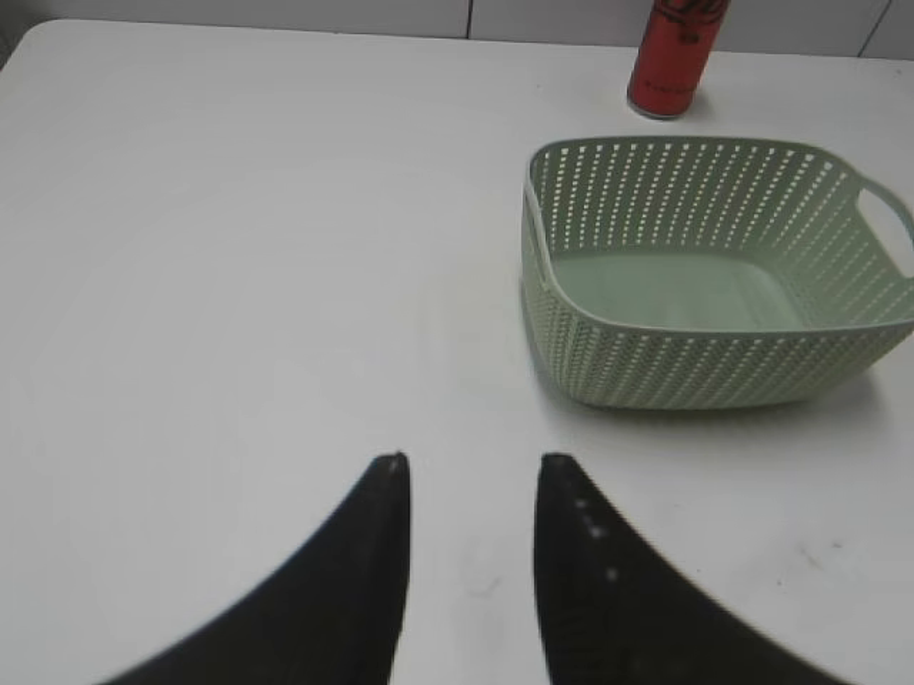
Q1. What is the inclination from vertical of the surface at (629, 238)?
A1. 3 deg

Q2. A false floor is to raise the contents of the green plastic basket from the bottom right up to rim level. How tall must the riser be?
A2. 9.3 cm

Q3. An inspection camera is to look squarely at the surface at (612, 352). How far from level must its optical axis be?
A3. 3 deg

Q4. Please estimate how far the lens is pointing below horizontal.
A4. 51 deg

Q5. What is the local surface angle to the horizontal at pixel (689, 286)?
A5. 1 deg

